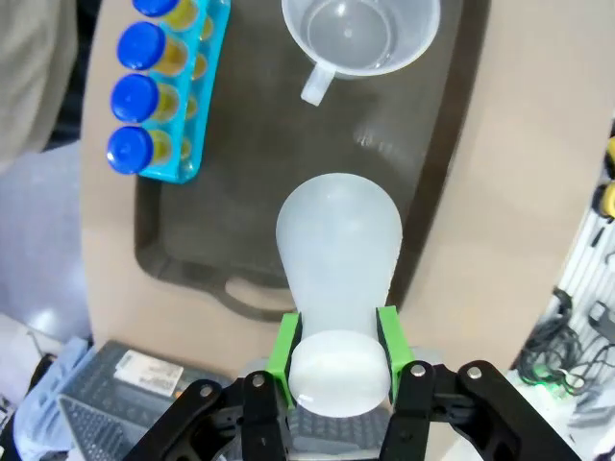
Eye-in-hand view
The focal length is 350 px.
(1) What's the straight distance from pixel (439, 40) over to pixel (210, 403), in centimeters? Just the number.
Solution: 33
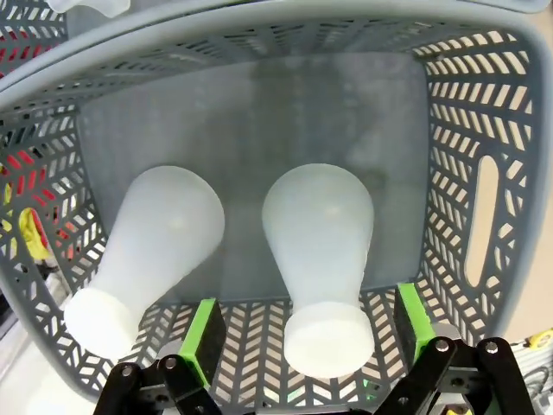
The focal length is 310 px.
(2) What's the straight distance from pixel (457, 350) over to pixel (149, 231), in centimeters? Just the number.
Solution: 16
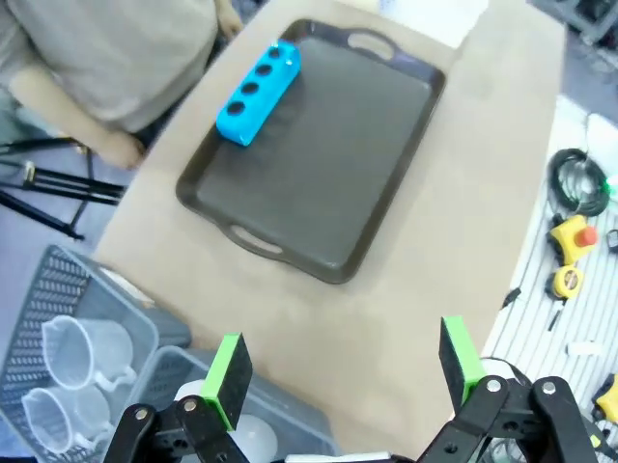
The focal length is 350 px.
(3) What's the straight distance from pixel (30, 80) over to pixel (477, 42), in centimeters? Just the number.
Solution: 80
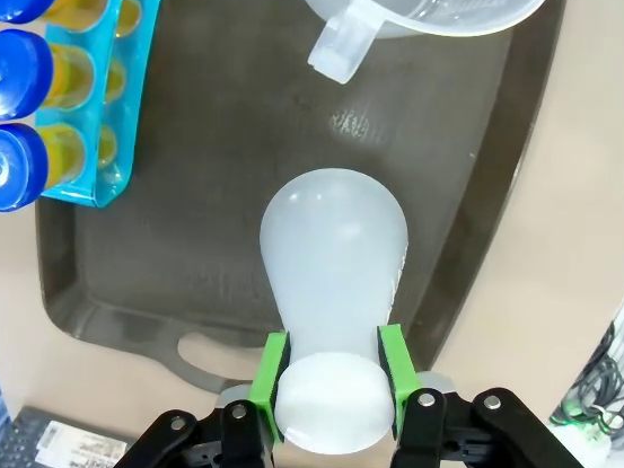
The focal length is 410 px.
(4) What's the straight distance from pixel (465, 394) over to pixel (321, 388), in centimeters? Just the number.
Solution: 30
